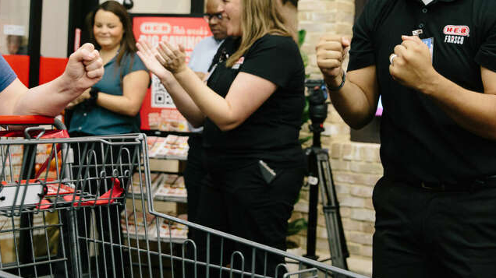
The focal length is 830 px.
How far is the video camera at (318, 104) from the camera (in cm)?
418.0
